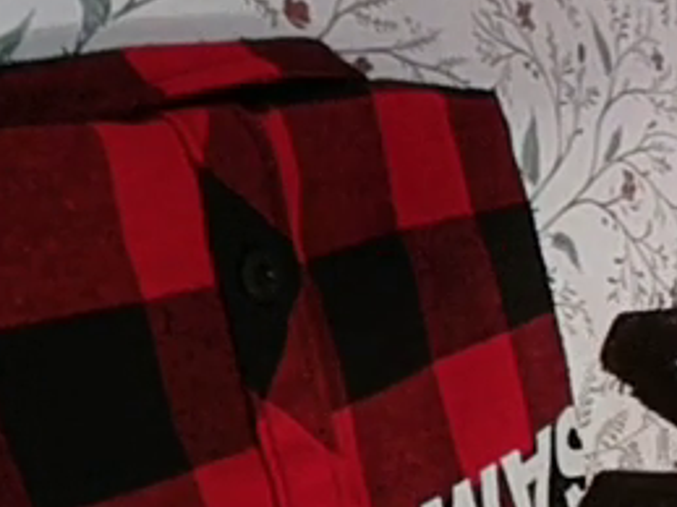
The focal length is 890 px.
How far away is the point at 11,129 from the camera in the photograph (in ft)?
0.55

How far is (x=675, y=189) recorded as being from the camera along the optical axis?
0.47 metres

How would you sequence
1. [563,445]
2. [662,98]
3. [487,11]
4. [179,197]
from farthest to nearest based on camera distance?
[662,98] → [487,11] → [563,445] → [179,197]

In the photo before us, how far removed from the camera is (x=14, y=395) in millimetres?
162

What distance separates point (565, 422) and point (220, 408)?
0.494 feet

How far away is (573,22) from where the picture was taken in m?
0.40

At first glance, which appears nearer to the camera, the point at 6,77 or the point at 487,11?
the point at 6,77

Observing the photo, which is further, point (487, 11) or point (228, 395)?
point (487, 11)

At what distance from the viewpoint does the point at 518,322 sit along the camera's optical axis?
0.29 metres

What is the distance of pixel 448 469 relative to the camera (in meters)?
0.25

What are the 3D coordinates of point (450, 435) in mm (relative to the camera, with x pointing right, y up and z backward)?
(33, -51, -251)

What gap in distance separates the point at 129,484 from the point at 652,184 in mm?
346

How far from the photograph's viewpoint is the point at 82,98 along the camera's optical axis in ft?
0.62

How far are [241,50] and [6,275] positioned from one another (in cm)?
9.6

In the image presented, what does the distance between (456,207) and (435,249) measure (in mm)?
20

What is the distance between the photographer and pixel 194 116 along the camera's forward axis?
0.20 m

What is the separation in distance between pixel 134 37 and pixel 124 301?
81mm

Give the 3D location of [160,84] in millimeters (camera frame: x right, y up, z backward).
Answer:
(-41, 40, -204)

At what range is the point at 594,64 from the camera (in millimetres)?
407

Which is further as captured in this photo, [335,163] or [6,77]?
[335,163]

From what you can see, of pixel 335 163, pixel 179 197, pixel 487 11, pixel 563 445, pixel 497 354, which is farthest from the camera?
pixel 487 11

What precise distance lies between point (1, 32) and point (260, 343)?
9.6 cm

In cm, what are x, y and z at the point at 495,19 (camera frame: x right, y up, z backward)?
(6.5, 9.3, -34.8)
